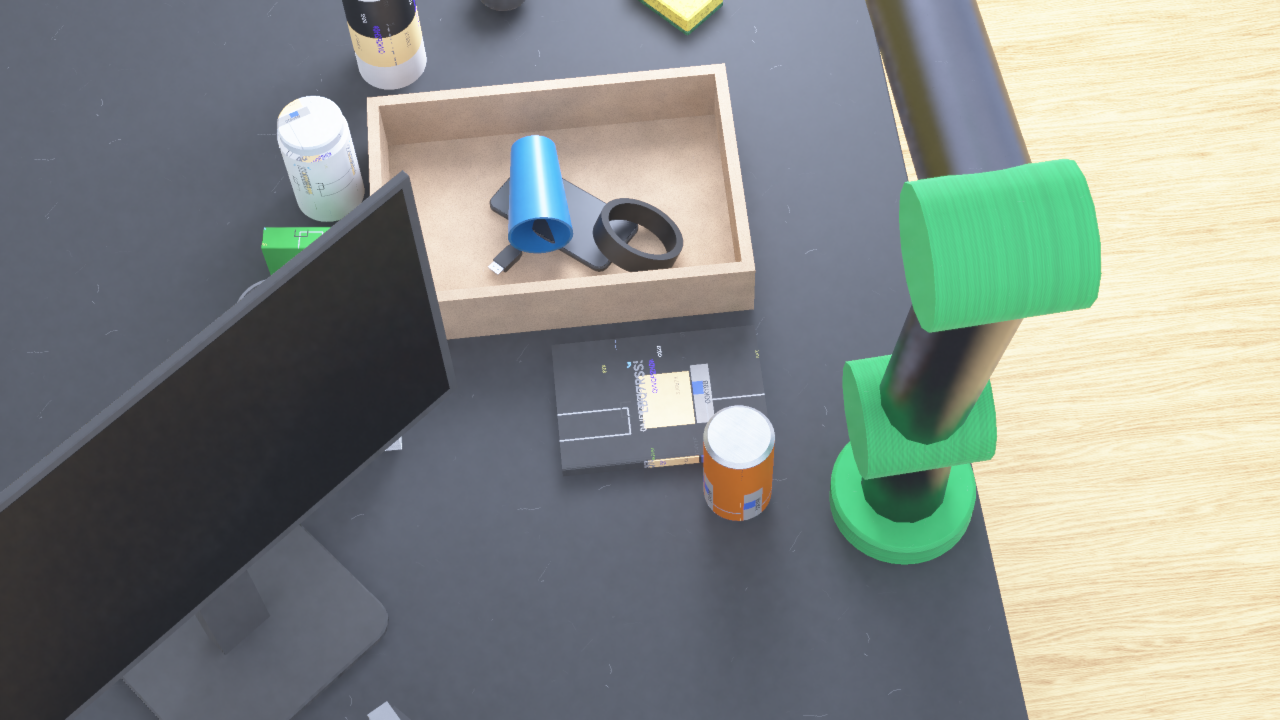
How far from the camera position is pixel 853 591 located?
188.8cm

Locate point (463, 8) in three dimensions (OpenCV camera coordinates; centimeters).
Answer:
(-20.0, -39.8, 225.0)

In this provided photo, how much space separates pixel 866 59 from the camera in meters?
2.197

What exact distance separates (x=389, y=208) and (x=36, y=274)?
2.270 feet

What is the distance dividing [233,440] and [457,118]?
0.627 meters

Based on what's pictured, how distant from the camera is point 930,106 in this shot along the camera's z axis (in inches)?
55.96

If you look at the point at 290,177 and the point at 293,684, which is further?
the point at 290,177

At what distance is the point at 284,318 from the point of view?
1.544 metres

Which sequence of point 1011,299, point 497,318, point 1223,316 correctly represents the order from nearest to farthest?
point 1011,299
point 497,318
point 1223,316

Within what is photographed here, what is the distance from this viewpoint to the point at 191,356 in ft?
4.862

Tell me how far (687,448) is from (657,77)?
0.414 meters

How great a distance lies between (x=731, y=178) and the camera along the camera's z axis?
2034mm

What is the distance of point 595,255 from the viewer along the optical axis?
2.068m

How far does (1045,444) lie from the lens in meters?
2.686

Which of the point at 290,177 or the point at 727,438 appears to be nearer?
the point at 727,438

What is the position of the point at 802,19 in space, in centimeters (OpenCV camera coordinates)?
(18.2, -38.1, 222.7)

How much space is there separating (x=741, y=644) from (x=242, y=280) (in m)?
0.655
